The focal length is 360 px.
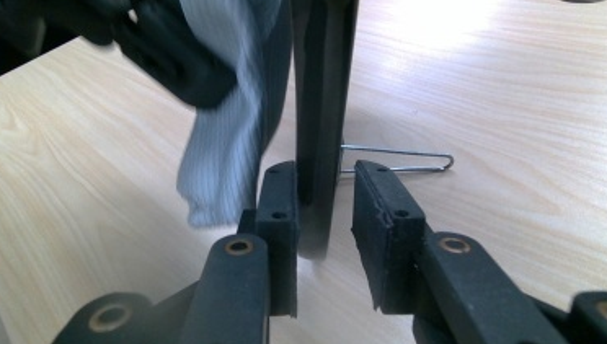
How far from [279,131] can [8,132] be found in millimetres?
296

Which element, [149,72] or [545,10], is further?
[545,10]

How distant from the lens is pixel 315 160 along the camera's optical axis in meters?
0.09

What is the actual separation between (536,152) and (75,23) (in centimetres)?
24.7

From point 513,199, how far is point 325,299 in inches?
4.74

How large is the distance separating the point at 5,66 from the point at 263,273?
2.276 ft

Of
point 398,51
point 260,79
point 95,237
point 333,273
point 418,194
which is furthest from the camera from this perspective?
point 398,51

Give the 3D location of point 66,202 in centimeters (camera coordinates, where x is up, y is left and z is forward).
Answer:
(-2.4, 18.2, 26.6)

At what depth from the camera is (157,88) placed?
361 mm

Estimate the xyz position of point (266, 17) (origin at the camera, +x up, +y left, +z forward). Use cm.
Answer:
(4.8, 1.1, 10.9)

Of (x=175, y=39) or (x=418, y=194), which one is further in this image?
(x=418, y=194)

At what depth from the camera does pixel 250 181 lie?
0.410ft

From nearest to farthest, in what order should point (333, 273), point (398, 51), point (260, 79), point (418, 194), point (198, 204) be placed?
point (260, 79)
point (198, 204)
point (333, 273)
point (418, 194)
point (398, 51)

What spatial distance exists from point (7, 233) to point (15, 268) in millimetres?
40

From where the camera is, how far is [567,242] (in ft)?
0.59

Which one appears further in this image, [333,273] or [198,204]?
[333,273]

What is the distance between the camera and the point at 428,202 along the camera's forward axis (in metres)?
0.21

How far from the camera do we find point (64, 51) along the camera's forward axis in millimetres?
481

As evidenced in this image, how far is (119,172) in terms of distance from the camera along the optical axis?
280 millimetres

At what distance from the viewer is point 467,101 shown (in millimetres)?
266

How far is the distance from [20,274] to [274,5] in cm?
24.3

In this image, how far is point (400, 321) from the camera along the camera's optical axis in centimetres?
16.8

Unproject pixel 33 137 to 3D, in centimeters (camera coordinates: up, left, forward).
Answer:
(3.4, 26.7, 34.1)
